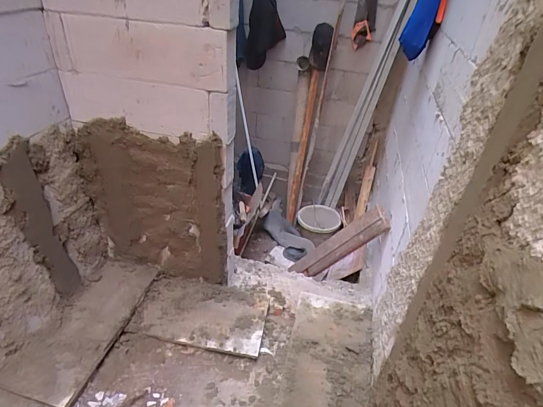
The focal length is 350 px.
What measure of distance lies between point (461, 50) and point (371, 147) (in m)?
1.280

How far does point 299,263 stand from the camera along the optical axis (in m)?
2.023

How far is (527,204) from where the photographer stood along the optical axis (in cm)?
58.0

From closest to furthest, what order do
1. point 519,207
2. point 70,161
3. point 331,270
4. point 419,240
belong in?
1. point 519,207
2. point 419,240
3. point 70,161
4. point 331,270

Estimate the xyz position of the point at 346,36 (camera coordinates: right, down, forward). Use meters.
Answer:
(0.382, -0.855, 1.810)

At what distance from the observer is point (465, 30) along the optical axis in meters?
1.028

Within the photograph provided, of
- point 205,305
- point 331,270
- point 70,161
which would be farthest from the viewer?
point 331,270

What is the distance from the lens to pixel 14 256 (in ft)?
4.277

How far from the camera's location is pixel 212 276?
1721 mm

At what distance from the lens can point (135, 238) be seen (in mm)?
1711

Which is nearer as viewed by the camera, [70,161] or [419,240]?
[419,240]

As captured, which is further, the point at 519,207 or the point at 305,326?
the point at 305,326

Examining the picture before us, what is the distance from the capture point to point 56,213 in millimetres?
1460

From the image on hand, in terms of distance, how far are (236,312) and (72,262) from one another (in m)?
0.778

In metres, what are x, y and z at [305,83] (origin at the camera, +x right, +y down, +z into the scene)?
(0.214, -0.755, 2.227)

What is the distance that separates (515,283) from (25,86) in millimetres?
1450

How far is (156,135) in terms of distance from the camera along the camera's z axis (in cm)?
138.3

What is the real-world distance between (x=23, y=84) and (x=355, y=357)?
1.579 meters

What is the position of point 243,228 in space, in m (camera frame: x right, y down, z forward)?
(-0.159, 0.144, 2.014)

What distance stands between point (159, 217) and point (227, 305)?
0.518m

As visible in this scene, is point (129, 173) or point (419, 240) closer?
point (419, 240)

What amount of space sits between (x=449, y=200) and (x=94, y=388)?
144.4 cm

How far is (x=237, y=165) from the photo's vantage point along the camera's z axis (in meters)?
2.598
